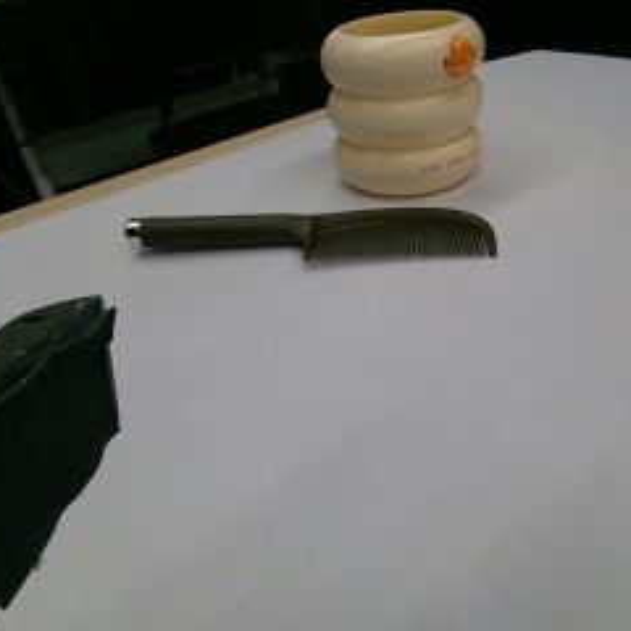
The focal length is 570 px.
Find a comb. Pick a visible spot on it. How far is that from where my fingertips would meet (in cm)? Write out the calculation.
Where the fingertips would meet: pixel (403, 325), depth ~ 11.2 cm
Comb: pixel (322, 235), depth ~ 32.8 cm
Ahead = object depth - fingertip depth = 32.8 - 11.2 = 21.6 cm
Right of the fingertips ~ -2.7 cm
Down from the fingertips ~ -4.8 cm
Straight-line distance = sqrt(ahead**2 + right**2 + down**2) = sqrt(21.6**2 + (-2.7)**2 + (-4.8)**2) = 22.3 cm
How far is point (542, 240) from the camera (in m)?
0.32
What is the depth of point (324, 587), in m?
0.17
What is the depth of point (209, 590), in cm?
16.8
